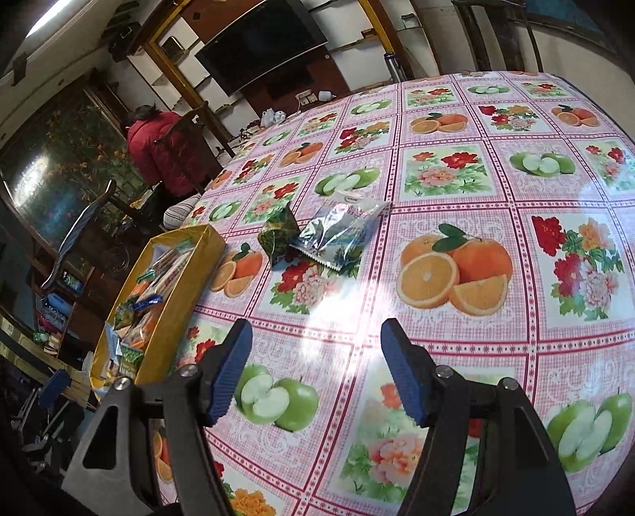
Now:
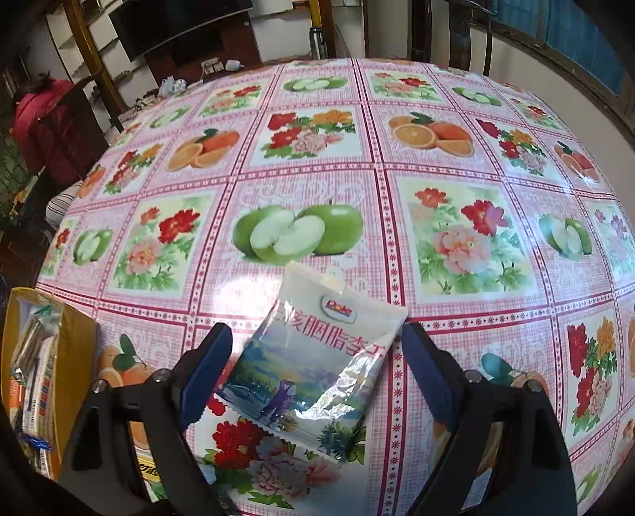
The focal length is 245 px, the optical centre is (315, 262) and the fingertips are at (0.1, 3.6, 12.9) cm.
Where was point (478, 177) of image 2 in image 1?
[462, 141]
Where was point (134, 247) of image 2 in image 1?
[258, 204]
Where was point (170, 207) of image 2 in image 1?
[281, 183]
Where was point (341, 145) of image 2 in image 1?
[377, 142]
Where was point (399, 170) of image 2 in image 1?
[407, 147]
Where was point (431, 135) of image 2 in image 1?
[437, 124]
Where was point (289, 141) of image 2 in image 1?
[350, 143]
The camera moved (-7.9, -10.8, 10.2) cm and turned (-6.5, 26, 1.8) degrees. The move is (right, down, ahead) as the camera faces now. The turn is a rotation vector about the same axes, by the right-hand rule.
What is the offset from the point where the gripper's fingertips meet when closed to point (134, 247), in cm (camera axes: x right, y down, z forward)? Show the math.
In image 1: (258, 204)
Lens distortion: large, but it mostly cancels out here
Corrected for the turn = (258, 204) rotated by (6.5, -26, -1.8) degrees = (107, 158)
Disparity in y = 158 - 247 = -89 px
Pixels from centre = 158 - 262 = -104 px
Depth = (focal length * move down - pixels from centre * move ahead) / disparity = (245 * (-10.8) - (-104) * 10.2) / (-89) = (-2646 - (-1060.8)) / (-89) = -1585.2 / (-89) = 17.8 cm
Right of the camera ~ -16.5 cm
Down from the camera ~ -1.3 cm
From the fingertips = (right, down, depth) - fingertips = (-16.5, -1.3, 17.8) - (0.1, 3.6, 12.9) = (-16.6, -4.9, 4.9) cm
Between the fingers? no
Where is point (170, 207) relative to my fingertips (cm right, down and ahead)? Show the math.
In image 1: (281, 183)
Lens distortion: large, but it mostly cancels out here
Corrected for the turn = (281, 183) rotated by (6.5, -26, -1.8) degrees = (141, 134)
Disparity in y = 134 - 207 = -73 px
Pixels from centre = 134 - 262 = -128 px
Depth = (focal length * move down - pixels from centre * move ahead) / disparity = (245 * (-10.8) - (-128) * 10.2) / (-73) = (-2646 - (-1305.6)) / (-73) = -1340.4 / (-73) = 18.4 cm
Right of the camera ~ -12.8 cm
Down from the camera ~ -4.8 cm
From the fingertips = (right, down, depth) - fingertips = (-12.8, -4.8, 18.4) - (0.1, 3.6, 12.9) = (-12.9, -8.4, 5.5) cm
Between the fingers? no
